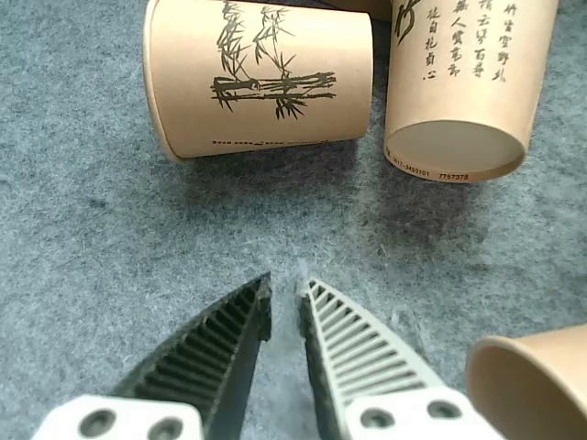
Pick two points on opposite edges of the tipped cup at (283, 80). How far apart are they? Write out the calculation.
Physical span ≈ 8.7 cm
Endpoints: (145, 80), (372, 80)
Span in the image = 372 − 145 = 227 px
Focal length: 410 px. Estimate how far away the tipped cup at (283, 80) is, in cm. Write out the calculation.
Depth = focal length × physical span / span in the image = 410 × 8.7 / 227 = 15.7 cm
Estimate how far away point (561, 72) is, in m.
0.204
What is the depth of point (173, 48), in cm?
15.6
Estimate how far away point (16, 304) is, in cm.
19.9
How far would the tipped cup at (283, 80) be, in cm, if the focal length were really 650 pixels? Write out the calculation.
Depth = focal length × physical span / span in the image = 650 × 8.7 / 227 = 24.9 cm
